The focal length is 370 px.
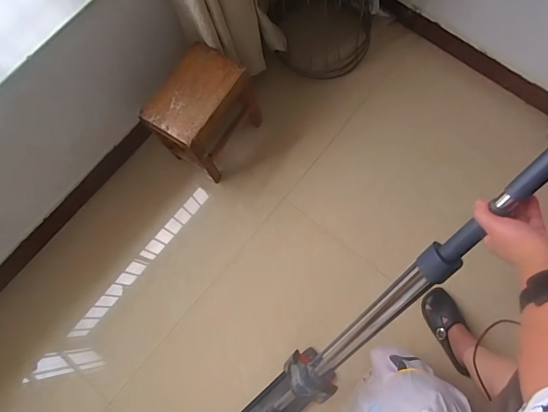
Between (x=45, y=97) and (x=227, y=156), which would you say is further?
(x=227, y=156)

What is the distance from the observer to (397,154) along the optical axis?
4.161 ft

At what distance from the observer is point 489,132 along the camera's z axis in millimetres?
1226

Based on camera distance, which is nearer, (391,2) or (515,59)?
(515,59)

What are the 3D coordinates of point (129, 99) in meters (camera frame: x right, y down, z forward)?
(-0.426, -0.313, 1.145)

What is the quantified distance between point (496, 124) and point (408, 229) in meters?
0.495

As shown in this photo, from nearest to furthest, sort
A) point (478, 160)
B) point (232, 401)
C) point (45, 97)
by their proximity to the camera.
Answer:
point (45, 97), point (232, 401), point (478, 160)

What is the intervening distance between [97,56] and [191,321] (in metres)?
0.783

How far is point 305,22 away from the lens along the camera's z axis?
4.301ft

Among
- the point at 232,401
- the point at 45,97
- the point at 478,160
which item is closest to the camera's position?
the point at 45,97

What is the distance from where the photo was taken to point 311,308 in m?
1.129

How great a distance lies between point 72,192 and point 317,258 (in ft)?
2.718

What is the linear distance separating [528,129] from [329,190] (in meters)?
0.705

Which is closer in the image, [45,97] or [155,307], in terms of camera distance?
[45,97]

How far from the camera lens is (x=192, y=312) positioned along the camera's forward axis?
1.179 metres

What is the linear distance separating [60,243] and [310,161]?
93.9cm

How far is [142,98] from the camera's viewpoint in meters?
1.169

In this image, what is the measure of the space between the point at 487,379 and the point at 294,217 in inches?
27.06

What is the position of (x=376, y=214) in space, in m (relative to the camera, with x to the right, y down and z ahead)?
(0.341, 0.032, 1.190)

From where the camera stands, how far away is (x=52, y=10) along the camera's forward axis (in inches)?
58.25

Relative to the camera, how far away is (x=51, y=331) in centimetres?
139.2

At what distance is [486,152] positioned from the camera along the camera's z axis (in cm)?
121.1

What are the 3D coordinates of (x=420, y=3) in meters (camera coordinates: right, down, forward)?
(0.473, -0.645, 1.175)
